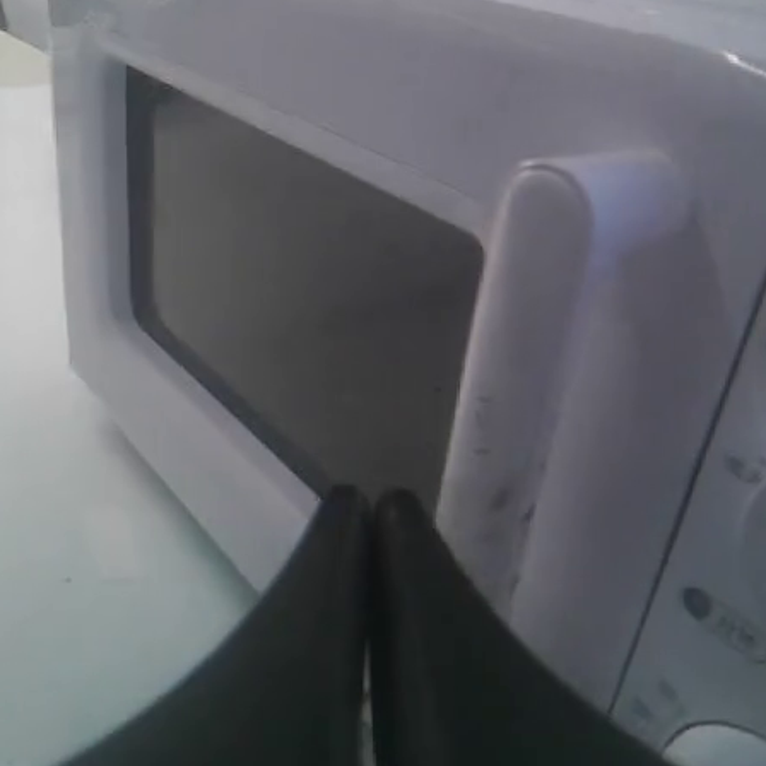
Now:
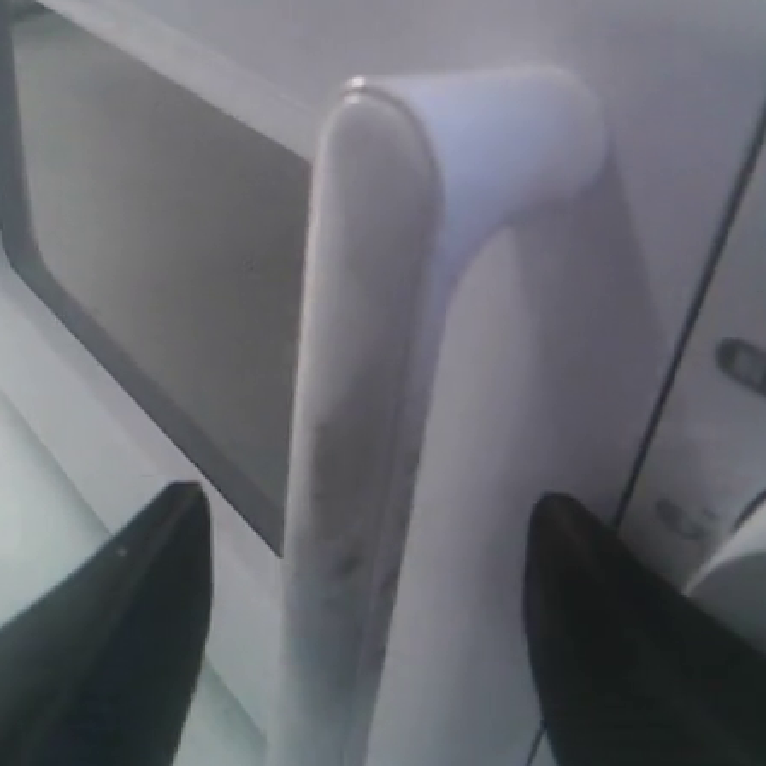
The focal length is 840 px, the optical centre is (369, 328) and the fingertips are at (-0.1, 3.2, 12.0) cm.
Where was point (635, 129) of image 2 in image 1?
[709, 191]
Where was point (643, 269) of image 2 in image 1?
[716, 287]
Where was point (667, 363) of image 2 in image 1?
[734, 352]
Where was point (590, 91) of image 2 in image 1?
[677, 166]
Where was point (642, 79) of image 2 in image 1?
[714, 157]
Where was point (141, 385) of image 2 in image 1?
[255, 420]
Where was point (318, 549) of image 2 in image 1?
[476, 491]
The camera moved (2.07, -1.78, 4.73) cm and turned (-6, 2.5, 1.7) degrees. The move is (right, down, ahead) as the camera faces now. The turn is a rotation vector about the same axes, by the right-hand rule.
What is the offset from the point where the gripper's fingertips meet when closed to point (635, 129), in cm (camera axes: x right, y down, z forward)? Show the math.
Match in image 1: (709, 191)
Lens distortion: small
With the camera's turn undone = (709, 191) rotated by (6, -2.5, -1.7) degrees = (669, 92)
Parallax in y = 92 − 129 = -37 px
Pixels from centre = 92 − 328 = -236 px
Depth = (focal length × move down − pixels from centre × move ahead) / parallax = (840 × (-1.78) − (-236) × 4.73) / (-37) = (-1495.2 − (-1116.28)) / (-37) = -378.92 / (-37) = 10.2 cm
Right of the camera = (x − centre x) × depth / focal length = (635 − 369) × 10.2 / 840 = 3.2 cm
Down from the camera = (y − centre y) × depth / focal length = (129 − 328) × 10.2 / 840 = -2.4 cm
From the fingertips = (right, down, depth) − fingertips = (3.2, -2.4, 10.2) − (-0.1, 3.2, 12.0) = (3.3, -5.6, -1.8) cm
Between the fingers? no
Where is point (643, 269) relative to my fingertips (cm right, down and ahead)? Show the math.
Match in image 1: (716, 287)
Lens distortion: small
With the camera's turn undone = (716, 287) rotated by (6, -2.5, -1.7) degrees = (675, 190)
Parallax in y = 190 − 269 = -79 px
Pixels from centre = 190 − 328 = -138 px
Depth = (focal length × move down − pixels from centre × move ahead) / parallax = (840 × (-1.78) − (-138) × 4.73) / (-79) = (-1495.2 − (-652.74)) / (-79) = -842.46 / (-79) = 10.7 cm
Right of the camera = (x − centre x) × depth / focal length = (643 − 369) × 10.7 / 840 = 3.5 cm
Down from the camera = (y − centre y) × depth / focal length = (269 − 328) × 10.7 / 840 = -0.8 cm
From the fingertips = (right, down, depth) − fingertips = (3.5, -0.8, 10.7) − (-0.1, 3.2, 12.0) = (3.6, -4.0, -1.3) cm
Between the fingers? no
